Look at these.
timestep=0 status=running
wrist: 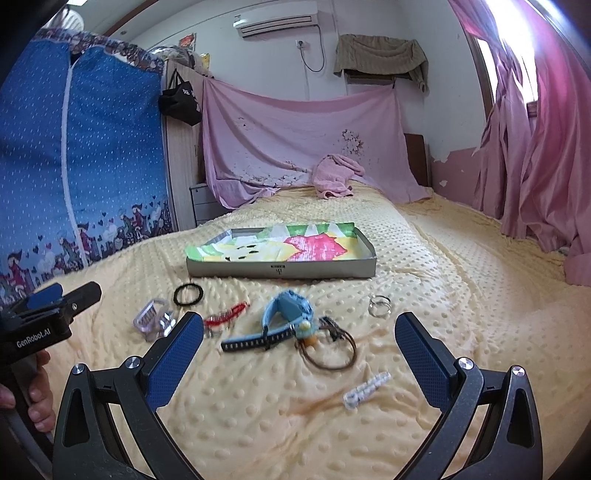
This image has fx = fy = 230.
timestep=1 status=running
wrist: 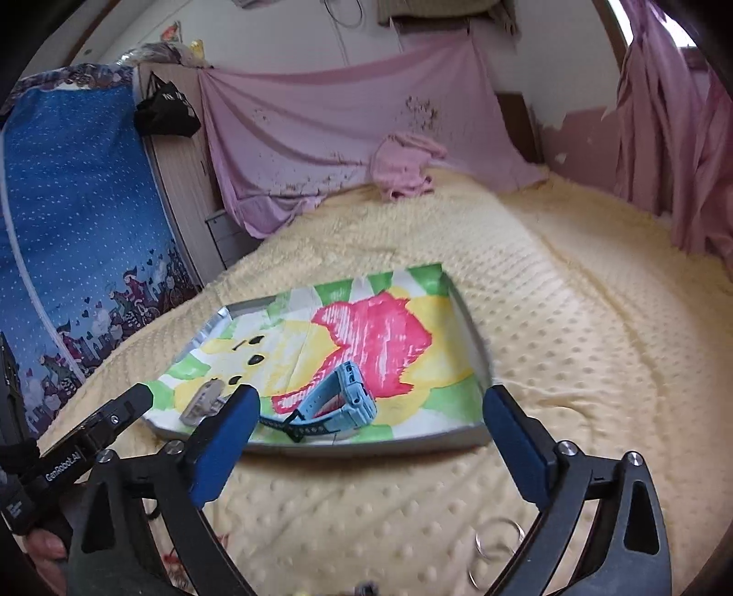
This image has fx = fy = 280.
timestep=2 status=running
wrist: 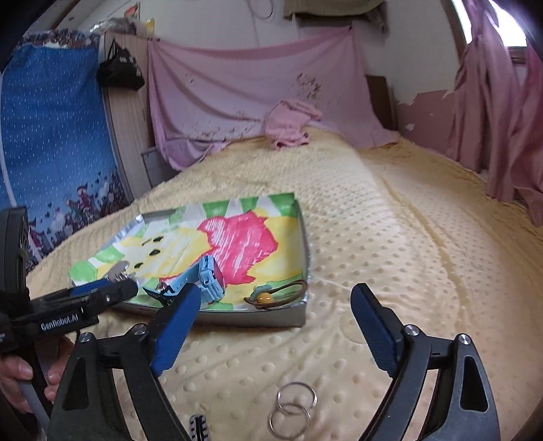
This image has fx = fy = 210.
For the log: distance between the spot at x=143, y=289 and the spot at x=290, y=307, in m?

approx. 0.188 m

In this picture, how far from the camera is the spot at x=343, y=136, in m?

approx. 1.167 m

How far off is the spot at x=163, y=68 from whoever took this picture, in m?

approx. 1.246 m

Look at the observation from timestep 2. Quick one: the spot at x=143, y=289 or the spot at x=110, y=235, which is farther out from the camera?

the spot at x=110, y=235

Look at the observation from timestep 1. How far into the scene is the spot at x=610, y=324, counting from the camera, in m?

approx. 0.302 m

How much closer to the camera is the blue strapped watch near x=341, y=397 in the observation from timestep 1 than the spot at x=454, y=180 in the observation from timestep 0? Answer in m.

1.048 m

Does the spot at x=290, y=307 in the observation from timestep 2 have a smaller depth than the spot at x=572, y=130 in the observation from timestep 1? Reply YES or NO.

YES

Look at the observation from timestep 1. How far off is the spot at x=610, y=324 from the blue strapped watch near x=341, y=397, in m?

approx. 0.393 m

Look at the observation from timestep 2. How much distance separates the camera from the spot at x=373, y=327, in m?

approx. 0.077 m

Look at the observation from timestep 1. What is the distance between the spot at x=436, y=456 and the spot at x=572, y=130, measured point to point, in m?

approx. 1.494 m

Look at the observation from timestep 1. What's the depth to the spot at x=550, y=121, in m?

approx. 1.020 m

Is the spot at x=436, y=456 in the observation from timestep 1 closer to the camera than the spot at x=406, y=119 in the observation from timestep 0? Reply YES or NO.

YES

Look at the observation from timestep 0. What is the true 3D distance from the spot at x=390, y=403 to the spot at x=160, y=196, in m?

approx. 1.436 m

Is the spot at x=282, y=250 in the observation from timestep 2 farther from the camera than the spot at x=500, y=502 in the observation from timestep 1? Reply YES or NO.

YES

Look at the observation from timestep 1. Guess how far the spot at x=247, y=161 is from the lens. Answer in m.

approx. 1.272 m

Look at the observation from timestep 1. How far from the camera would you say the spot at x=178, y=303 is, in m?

approx. 1.045 m

